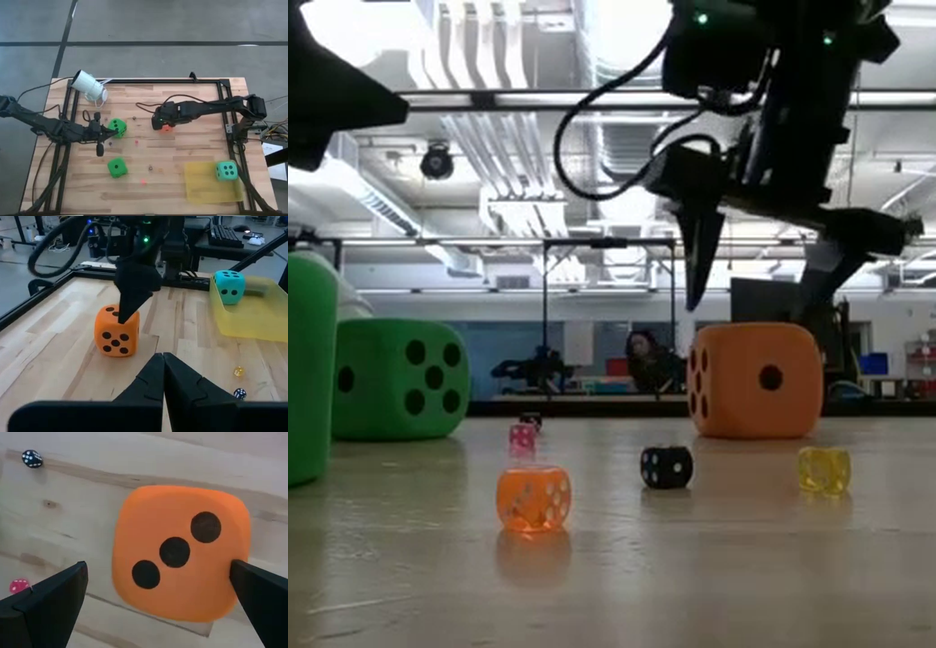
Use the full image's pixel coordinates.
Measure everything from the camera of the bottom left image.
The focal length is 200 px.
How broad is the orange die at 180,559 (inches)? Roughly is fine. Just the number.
3
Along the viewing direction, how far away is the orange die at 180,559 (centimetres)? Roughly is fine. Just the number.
11
